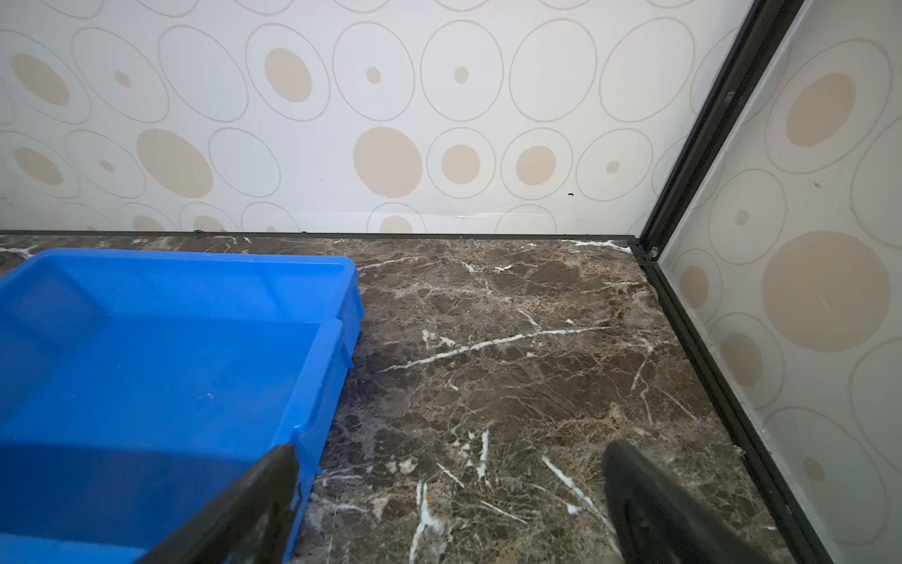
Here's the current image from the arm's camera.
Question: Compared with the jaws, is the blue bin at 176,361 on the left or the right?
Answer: Left.

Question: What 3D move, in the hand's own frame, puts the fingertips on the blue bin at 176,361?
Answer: Left 30.8 centimeters, then down 15.1 centimeters, then forward 22.2 centimeters.

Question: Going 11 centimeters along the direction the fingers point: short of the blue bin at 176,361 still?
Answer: Yes.

